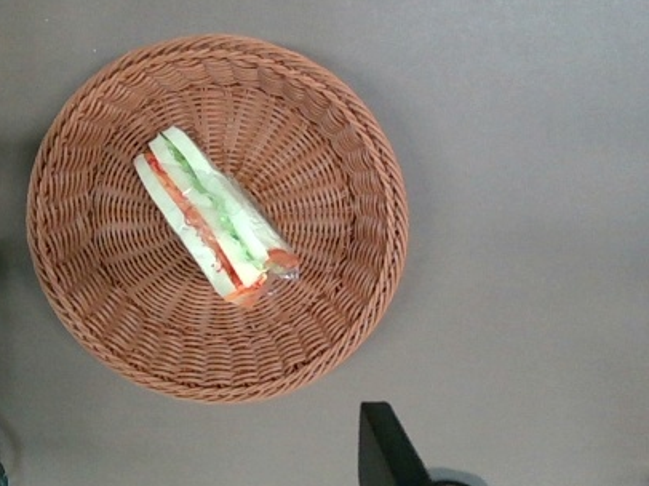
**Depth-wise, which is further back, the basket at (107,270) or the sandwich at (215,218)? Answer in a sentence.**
The more distant is the basket.

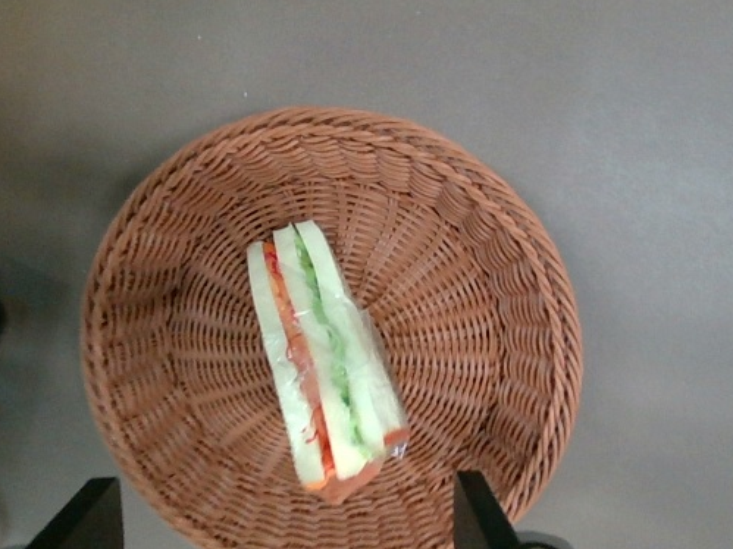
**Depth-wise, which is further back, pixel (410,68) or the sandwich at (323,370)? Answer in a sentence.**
The more distant is pixel (410,68).

